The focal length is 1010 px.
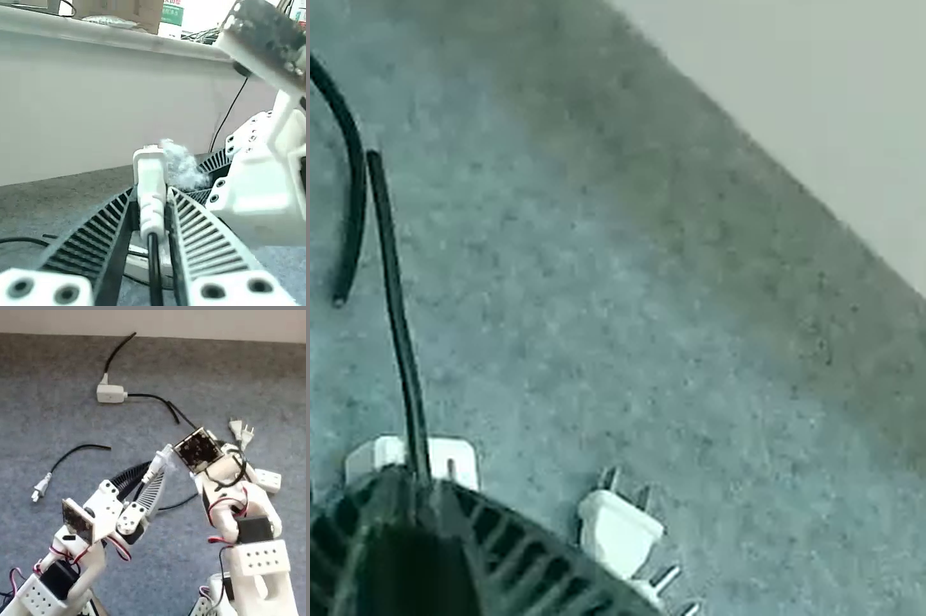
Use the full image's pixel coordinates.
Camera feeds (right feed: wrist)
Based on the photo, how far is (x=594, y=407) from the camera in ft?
1.063

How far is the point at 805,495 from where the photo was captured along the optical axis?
1.206ft

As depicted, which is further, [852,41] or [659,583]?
[852,41]

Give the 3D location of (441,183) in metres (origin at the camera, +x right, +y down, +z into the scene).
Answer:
(-0.057, -0.040, 0.323)

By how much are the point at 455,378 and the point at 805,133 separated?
0.722ft

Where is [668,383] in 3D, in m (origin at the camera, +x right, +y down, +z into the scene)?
(0.017, 0.026, 0.349)

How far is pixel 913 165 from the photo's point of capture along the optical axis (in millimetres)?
440

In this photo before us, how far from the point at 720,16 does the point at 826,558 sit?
0.713ft

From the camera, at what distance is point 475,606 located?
3.96 inches

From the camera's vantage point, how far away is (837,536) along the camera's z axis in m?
0.369

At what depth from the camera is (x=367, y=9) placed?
0.335 meters

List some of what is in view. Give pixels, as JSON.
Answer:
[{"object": "black cord", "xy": [396, 313]}]

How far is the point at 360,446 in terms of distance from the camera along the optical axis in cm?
26.7

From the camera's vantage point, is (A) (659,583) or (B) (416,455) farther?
(A) (659,583)

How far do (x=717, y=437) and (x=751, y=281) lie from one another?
74 mm

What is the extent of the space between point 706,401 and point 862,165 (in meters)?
0.149

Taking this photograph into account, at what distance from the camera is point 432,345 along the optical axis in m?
0.295
